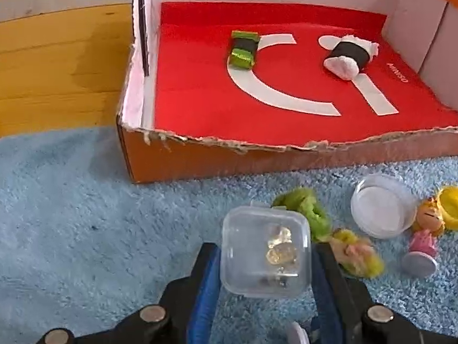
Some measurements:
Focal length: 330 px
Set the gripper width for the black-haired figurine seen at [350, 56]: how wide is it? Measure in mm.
Around 34 mm across.
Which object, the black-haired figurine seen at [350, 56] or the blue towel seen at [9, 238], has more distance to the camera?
The black-haired figurine is the farther one.
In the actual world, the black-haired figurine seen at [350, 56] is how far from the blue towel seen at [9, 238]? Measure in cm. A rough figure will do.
Around 30 cm.
